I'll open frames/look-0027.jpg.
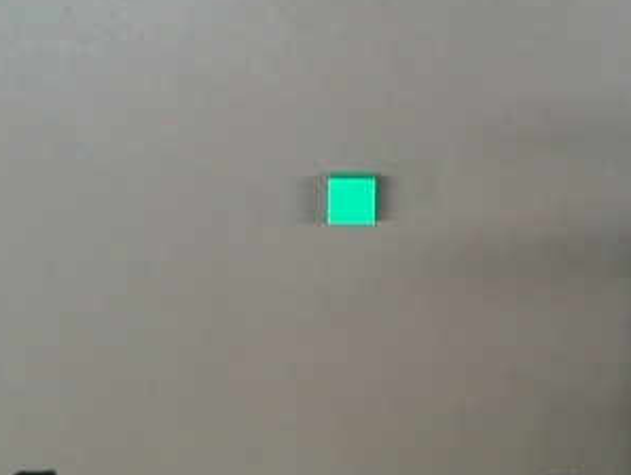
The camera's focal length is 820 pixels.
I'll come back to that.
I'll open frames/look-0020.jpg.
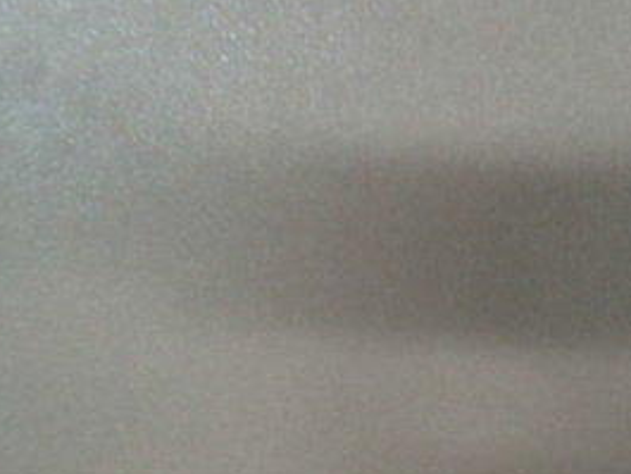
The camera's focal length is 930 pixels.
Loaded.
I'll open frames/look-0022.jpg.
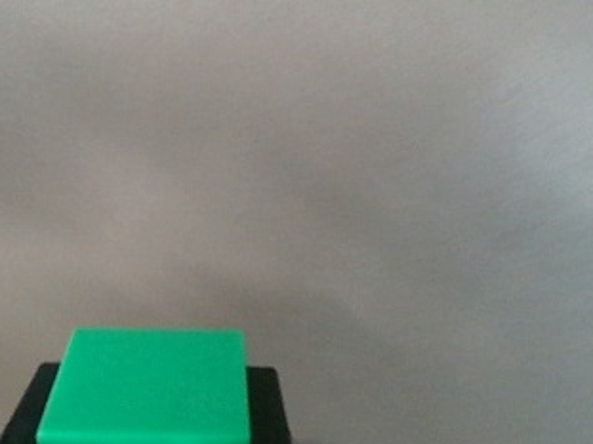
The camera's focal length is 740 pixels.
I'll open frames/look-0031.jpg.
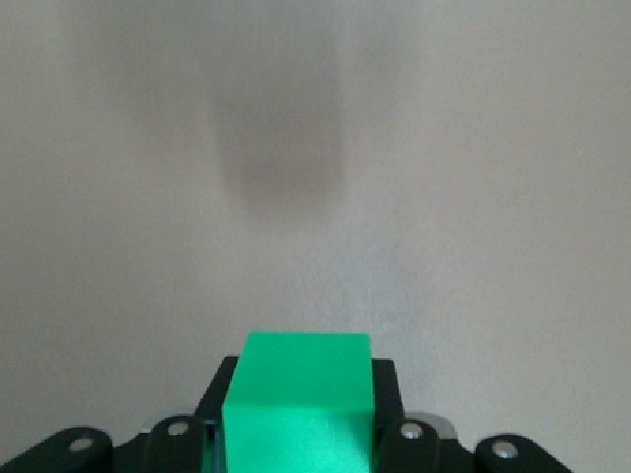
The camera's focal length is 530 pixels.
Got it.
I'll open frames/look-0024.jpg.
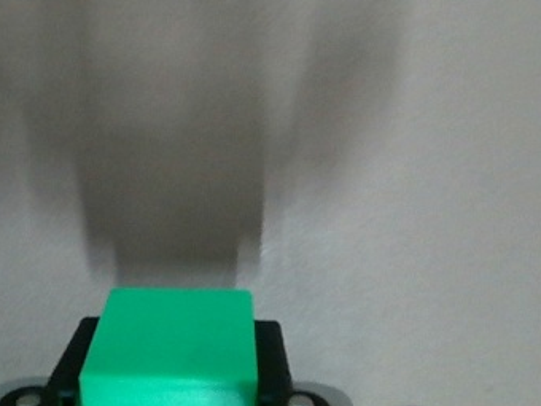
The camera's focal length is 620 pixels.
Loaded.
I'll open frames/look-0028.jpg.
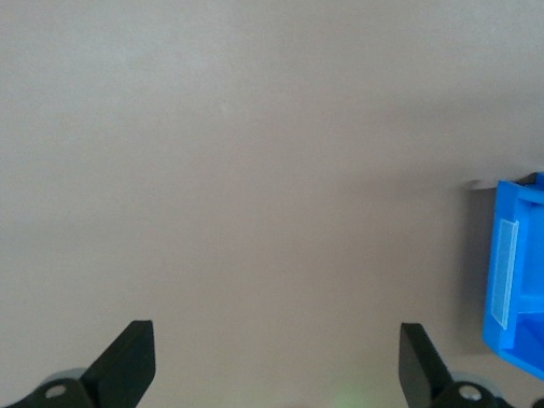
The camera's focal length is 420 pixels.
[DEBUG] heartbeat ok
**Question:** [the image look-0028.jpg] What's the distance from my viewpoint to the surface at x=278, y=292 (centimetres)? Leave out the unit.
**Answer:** 63.2

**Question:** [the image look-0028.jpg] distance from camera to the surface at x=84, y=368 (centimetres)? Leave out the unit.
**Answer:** 69.4

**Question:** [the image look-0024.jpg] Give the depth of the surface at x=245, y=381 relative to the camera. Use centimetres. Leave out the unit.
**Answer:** 11.7

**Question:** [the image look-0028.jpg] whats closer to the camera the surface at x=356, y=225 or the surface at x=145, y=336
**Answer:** surface at x=145, y=336

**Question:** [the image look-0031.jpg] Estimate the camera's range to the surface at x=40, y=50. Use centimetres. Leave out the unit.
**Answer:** 21.9

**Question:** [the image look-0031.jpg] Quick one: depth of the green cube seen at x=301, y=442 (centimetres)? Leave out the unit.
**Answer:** 11.7

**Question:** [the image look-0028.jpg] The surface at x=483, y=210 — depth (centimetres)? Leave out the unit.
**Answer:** 56.8

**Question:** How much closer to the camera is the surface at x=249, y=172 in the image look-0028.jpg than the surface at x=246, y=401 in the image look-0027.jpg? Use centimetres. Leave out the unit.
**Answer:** 10.4

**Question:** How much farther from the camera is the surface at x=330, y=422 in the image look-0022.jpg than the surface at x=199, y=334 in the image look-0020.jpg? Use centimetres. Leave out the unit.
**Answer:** 11.3

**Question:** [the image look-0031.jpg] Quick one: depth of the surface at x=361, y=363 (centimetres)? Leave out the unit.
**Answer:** 13.3

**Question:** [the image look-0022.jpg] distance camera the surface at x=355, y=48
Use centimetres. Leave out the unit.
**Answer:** 22.1

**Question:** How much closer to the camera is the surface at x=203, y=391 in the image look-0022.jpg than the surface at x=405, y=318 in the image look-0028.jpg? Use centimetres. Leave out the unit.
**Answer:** 49.6

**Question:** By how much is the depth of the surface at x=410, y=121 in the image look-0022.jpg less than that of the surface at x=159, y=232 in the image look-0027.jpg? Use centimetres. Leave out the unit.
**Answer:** 43.1

